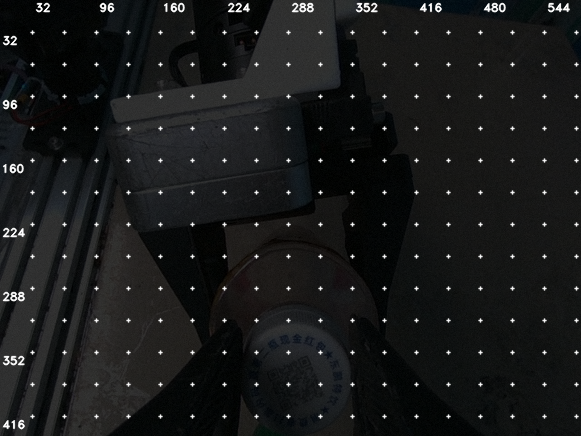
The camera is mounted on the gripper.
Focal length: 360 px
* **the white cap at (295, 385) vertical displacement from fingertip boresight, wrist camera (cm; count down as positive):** +0.6
